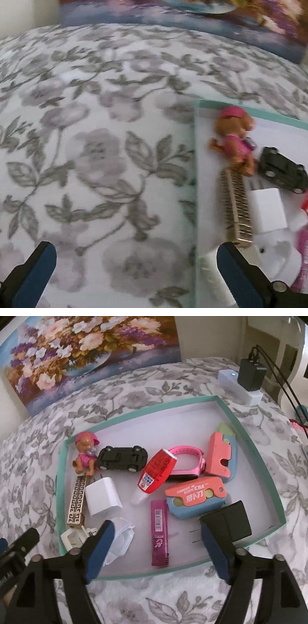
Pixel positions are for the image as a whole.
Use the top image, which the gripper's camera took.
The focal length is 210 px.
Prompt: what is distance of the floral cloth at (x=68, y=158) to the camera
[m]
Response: roughly 0.215 metres

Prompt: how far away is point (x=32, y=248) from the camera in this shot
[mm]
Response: roughly 161 millimetres

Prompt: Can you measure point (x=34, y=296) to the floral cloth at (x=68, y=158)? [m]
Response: roughly 0.168 metres

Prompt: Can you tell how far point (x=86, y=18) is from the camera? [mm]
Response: roughly 387 millimetres

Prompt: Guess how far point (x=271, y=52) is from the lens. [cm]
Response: roughly 38.3 centimetres

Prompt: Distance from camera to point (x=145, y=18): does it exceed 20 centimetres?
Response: yes

